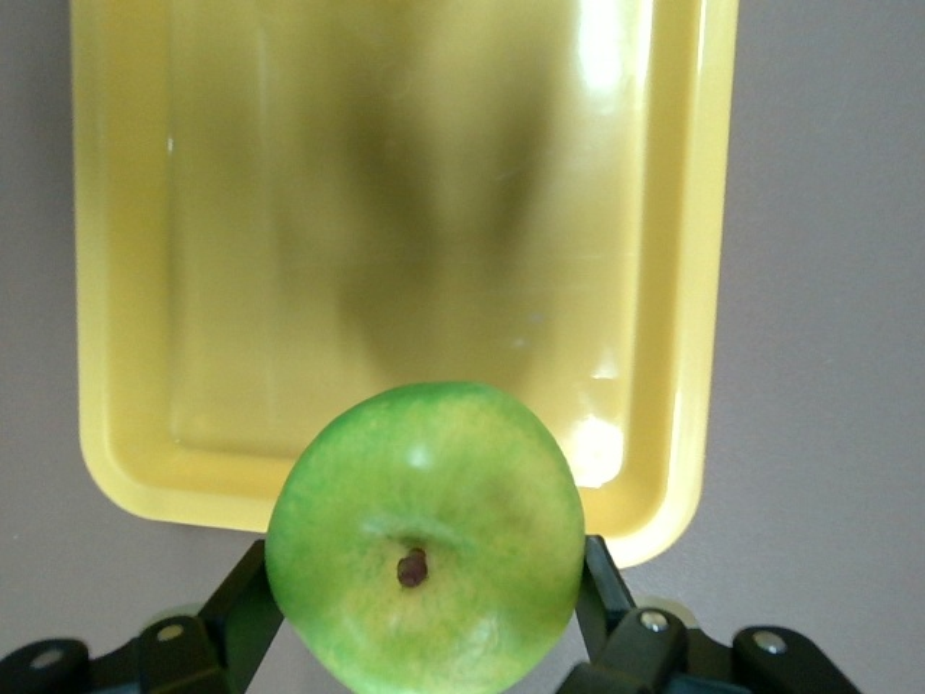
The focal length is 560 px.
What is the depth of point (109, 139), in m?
0.230
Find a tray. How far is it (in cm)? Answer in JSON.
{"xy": [344, 201], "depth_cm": 24.3}
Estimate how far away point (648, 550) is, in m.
0.210
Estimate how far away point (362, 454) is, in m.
0.121
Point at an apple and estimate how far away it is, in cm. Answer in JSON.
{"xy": [425, 534], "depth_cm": 11.7}
